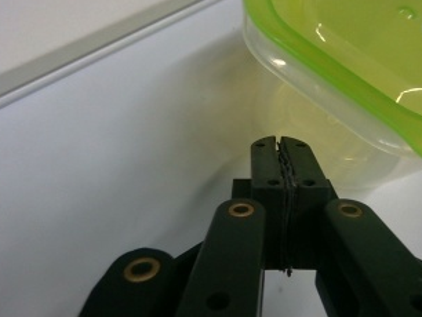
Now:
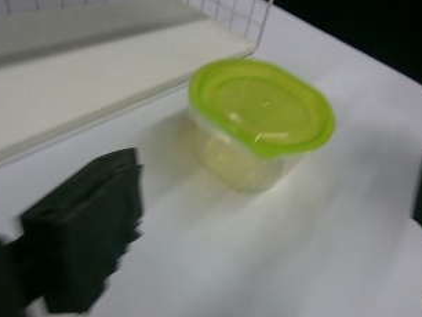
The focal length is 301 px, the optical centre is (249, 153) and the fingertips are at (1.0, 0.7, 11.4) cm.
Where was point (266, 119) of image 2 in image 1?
[402, 52]
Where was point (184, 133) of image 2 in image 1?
[234, 75]
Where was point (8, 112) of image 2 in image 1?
out of view
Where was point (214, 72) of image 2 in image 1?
out of view
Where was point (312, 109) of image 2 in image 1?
out of view
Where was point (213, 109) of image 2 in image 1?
[293, 30]
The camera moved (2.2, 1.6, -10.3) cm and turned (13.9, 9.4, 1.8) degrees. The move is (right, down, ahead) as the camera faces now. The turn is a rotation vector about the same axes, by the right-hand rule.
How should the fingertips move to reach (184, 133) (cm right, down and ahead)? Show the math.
Same point in image 1: (234, 75)
Lens distortion: small
With the camera's turn undone = (234, 75) rotated by (-13.9, -9.4, -1.8) degrees = (183, 150)
Parallax in y = 150 - 133 = 17 px
Pixels from centre = 150 - 153 = -3 px
Depth = (focal length × move down - pixels from centre × move ahead) / parallax = (301 × 1.6 - (-3) × (-10.3)) / 17 = (481.6 - 30.9) / 17 = 450.7 / 17 = 26.5 cm
Right of the camera = (x - centre x) × depth / focal length = (184 - 249) × 26.5 / 301 = -5.7 cm
Down from the camera = (y - centre y) × depth / focal length = (133 - 153) × 26.5 / 301 = -1.8 cm
From the fingertips = (right, down, depth) - fingertips = (-5.7, -1.8, 26.5) - (1.0, 0.7, 11.4) = (-6.7, -2.5, 15.1) cm
Between the fingers? no
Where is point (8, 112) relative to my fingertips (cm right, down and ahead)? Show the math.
Same point in image 1: out of view, so can't triangulate
Estimated depth ≈ 20.2 cm
Right of the camera ≈ -16.4 cm
Down from the camera ≈ -2.8 cm
From the fingertips = (right, down, depth) - fingertips = (-16.4, -2.8, 20.2) - (1.0, 0.7, 11.4) = (-17.4, -3.5, 8.8) cm
Between the fingers? no
